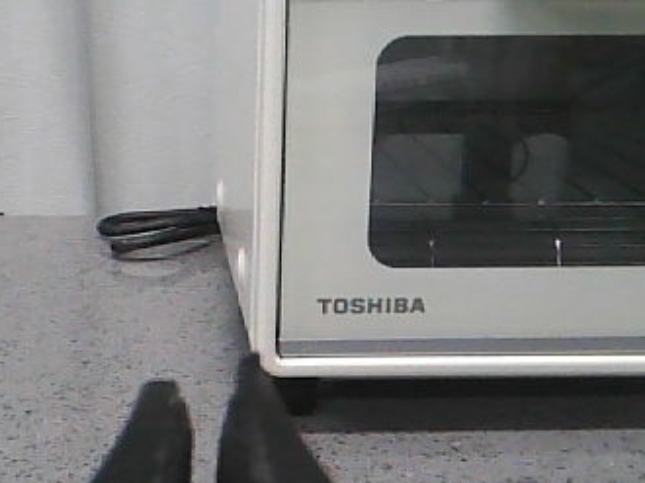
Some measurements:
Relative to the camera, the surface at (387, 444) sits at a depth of 14.9 in.
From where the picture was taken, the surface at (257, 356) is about 15.0 in away.
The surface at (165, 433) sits 3.8 in from the camera.
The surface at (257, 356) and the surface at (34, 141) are 13.5 in apart.
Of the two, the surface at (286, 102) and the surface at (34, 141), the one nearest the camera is the surface at (286, 102).
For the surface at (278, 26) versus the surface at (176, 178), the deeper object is the surface at (176, 178).
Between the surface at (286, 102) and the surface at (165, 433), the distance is 10.1 in.
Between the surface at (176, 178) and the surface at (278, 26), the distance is 14.7 in.
